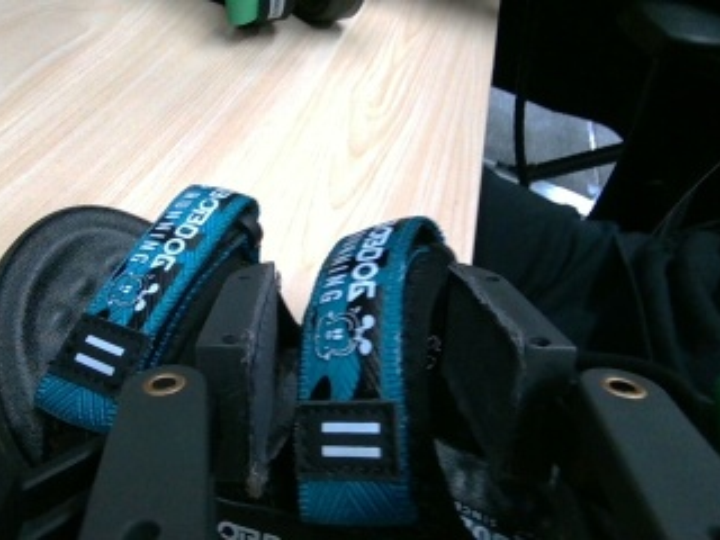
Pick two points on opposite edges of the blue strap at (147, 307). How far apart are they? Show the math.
Physical size ≈ 7.0 cm
Edges: (54, 415), (244, 195)
Size in pixels = sqrt((244 - 54)^2 + (415 - 195)^2) = 291 px
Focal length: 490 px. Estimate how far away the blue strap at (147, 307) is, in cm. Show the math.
Distance from the camera = focal length * physical size / size in pixels = 490 * 7.0 / 291 = 11.8 cm
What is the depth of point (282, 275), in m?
0.198
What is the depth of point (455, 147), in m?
0.287
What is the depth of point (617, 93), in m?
1.280
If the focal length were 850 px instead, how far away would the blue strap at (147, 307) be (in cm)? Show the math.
Distance from the camera = focal length * physical size / size in pixels = 850 * 7.0 / 291 = 20.4 cm
